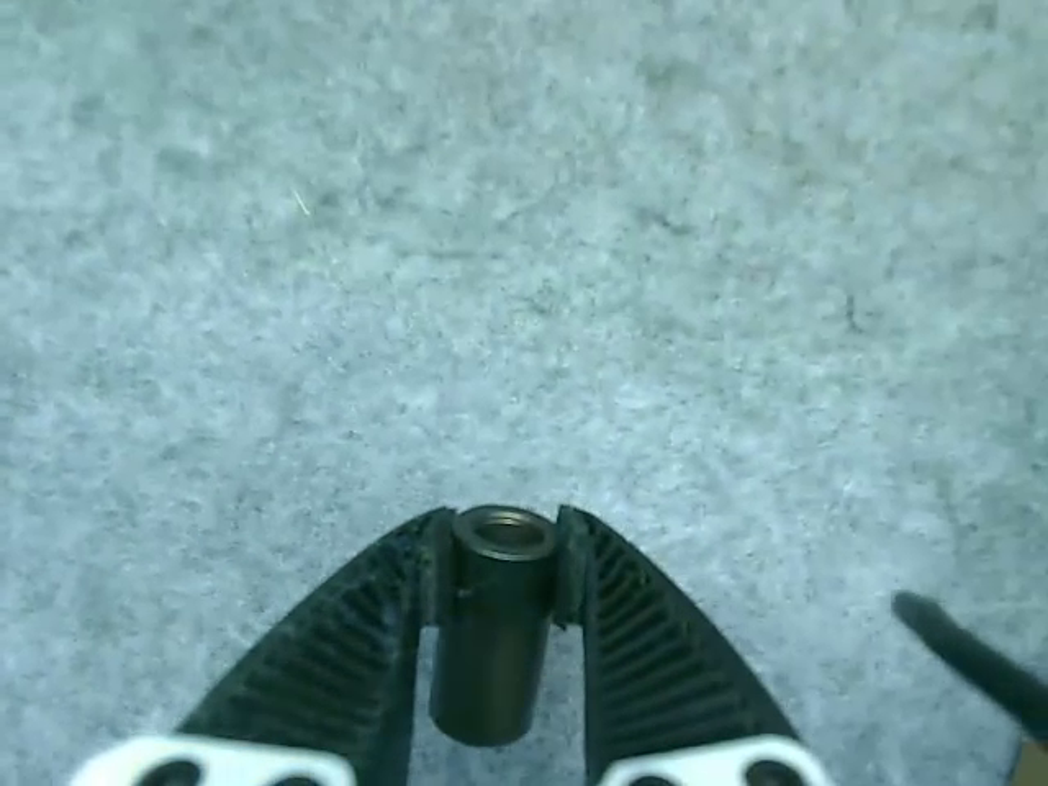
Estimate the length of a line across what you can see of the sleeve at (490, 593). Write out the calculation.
True size ≈ 3.7 cm
Opposite edges: (477, 746), (499, 506)
Size in pixels = √((499 - 477)² + (746 - 506)²) = 241 px
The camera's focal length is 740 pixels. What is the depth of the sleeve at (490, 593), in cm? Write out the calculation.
Depth = focal length · true size / size in pixels = 740 · 3.7 / 241 = 11.4 cm
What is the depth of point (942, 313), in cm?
15.0
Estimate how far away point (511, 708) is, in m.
0.113
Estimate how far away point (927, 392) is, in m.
0.152
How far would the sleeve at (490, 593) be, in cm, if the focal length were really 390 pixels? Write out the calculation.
Depth = focal length · true size / size in pixels = 390 · 3.7 / 241 = 6.0 cm
